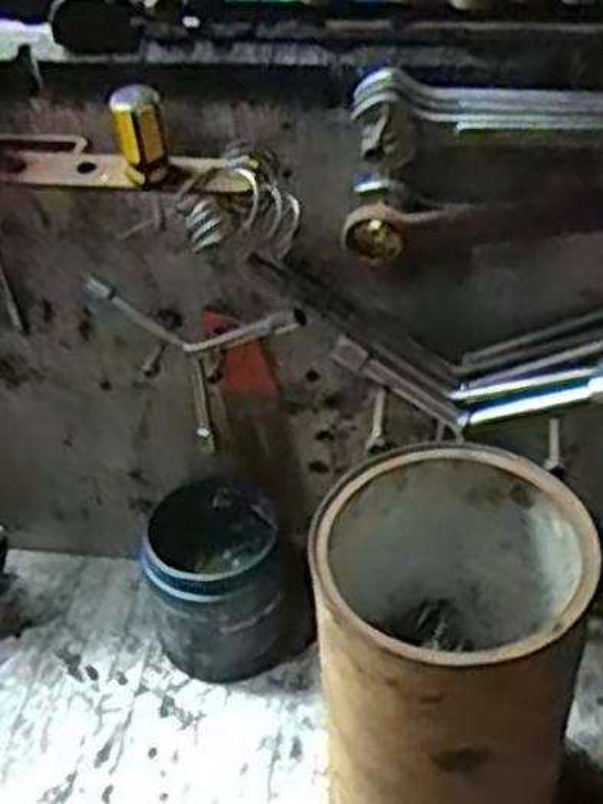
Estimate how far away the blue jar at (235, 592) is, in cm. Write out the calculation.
Edges: (224, 476), (224, 683)
True size ≈ 13.5 cm
Apparent size = 683 - 476 = 207 px
Focal length ≈ 1130 px
Distance = focal length · true size / apparent size = 1130 · 13.5 / 207 = 73.7 cm
